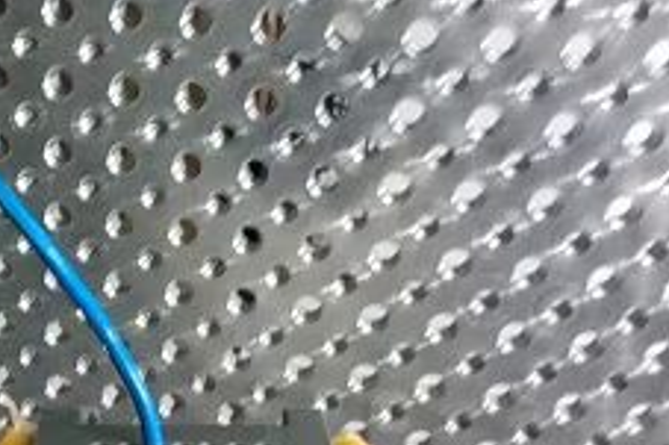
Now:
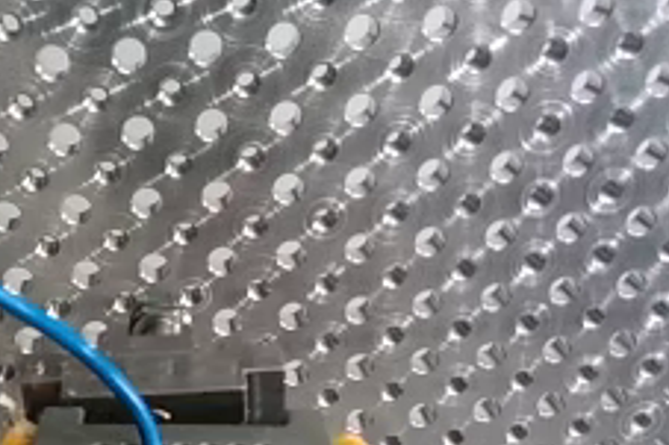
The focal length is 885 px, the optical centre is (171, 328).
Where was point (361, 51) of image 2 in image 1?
out of view
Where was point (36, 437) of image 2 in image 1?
on the gripper
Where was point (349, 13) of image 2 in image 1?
out of view
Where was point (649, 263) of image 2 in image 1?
out of view
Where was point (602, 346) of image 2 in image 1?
out of view
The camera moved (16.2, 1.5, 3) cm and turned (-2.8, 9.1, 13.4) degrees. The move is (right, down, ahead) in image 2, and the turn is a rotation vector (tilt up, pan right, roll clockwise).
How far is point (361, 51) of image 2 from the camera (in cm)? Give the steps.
Same point in image 1: out of view, so can't triangulate
Estimated depth ≈ 23.1 cm
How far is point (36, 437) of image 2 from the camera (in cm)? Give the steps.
Same point in image 1: it moves with the camera, so can't triangulate
Estimated depth ≈ 13.0 cm
